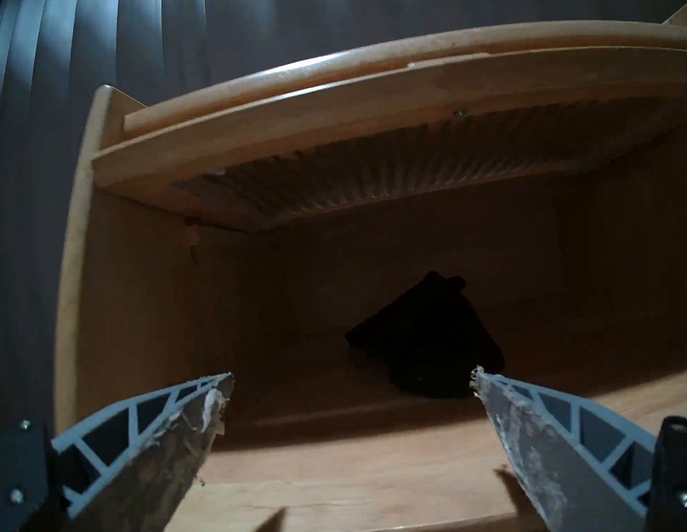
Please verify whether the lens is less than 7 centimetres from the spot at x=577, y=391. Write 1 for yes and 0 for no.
0
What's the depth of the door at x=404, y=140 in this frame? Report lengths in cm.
19.6 centimetres
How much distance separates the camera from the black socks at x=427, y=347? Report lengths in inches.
9.5 inches
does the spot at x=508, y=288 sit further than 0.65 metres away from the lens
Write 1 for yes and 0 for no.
0
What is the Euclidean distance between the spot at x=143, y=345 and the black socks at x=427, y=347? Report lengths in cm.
18.2 centimetres
